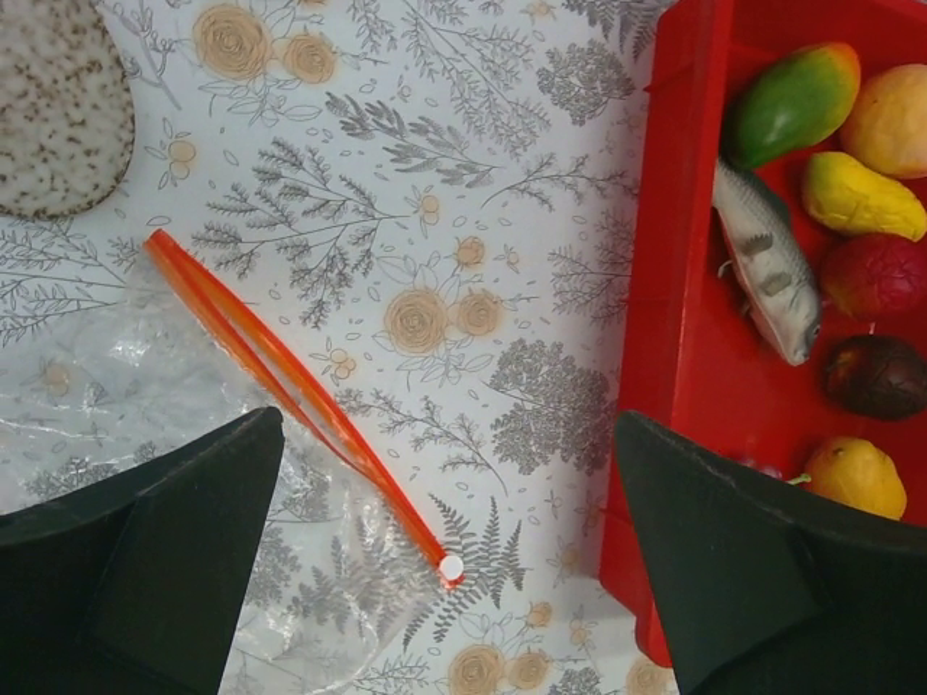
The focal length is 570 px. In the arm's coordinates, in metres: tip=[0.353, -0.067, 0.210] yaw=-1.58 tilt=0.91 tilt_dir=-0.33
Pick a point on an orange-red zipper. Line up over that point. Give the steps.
Orange-red zipper: at (207, 297)
Where the gripper would land: (325, 373)
Error right in the picture ≈ -0.062 m
Error up in the picture ≈ 0.039 m
Picture right, in the arm's axes = (cos(yaw), sin(yaw)) = (cos(-1.58), sin(-1.58)) = (-0.009, -1.000)
Picture up, in the arm's axes = (-sin(yaw), cos(yaw)) = (1.000, -0.009)
Move = error right × picture right + error up × picture up = -0.062 × (-0.009, -1.000) + 0.039 × (1.000, -0.009) = (0.040, 0.062) m
Goal = tip + move = (0.353, -0.067) + (0.040, 0.062) = (0.393, -0.005) m
Distance to move = √(0.040² + 0.062²) = 0.074 m
Lined up already (within 0.02 m)? 0.074 ≥ 0.02, so no
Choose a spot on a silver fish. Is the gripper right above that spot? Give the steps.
Silver fish: at (774, 274)
Where the gripper would land: (325, 373)
Error right in the picture ≈ 0.296 m
Error up in the picture ≈ 0.066 m
Picture right, in the arm's axes = (cos(yaw), sin(yaw)) = (cos(-1.58), sin(-1.58)) = (-0.009, -1.000)
Picture up, in the arm's axes = (-sin(yaw), cos(yaw)) = (1.000, -0.009)
Move = error right × picture right + error up × picture up = 0.296 × (-0.009, -1.000) + 0.066 × (1.000, -0.009) = (0.063, -0.297) m
Goal = tip + move = (0.353, -0.067) + (0.063, -0.297) = (0.416, -0.364) m
Distance to move = √(0.063² + (-0.297)²) = 0.304 m
Lined up (within 0.02 m)? 0.304 ≥ 0.02, so no
